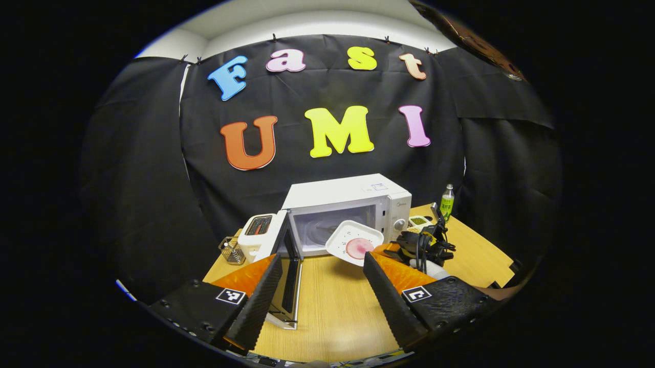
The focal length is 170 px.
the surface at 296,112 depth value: 77.9 centimeters.
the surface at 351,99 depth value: 78.6 centimeters.
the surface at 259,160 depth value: 79.7 centimeters.
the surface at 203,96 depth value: 61.6 centimeters.
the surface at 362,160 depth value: 88.2 centimeters.
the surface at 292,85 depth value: 72.8 centimeters.
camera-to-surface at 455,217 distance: 101.9 centimeters.
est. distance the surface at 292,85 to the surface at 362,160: 62.6 centimeters.
